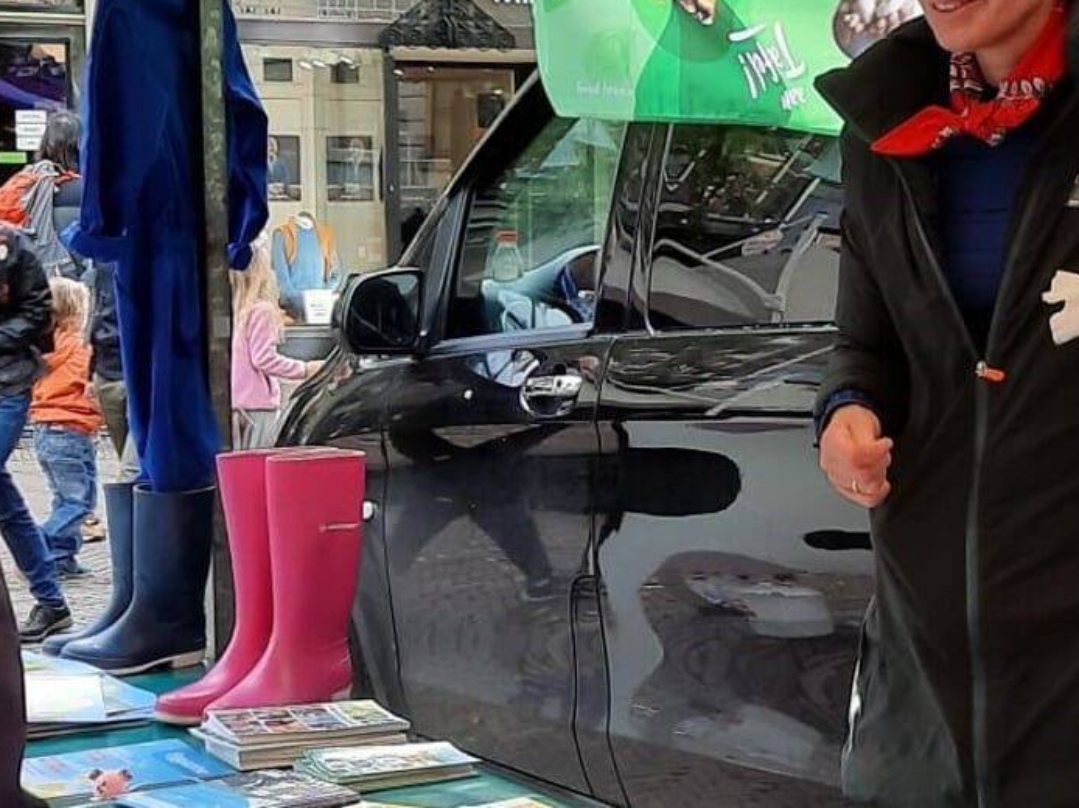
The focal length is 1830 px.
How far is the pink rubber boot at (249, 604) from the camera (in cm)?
259.8
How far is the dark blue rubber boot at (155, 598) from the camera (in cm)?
346.7
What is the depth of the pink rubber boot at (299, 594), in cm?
253.9
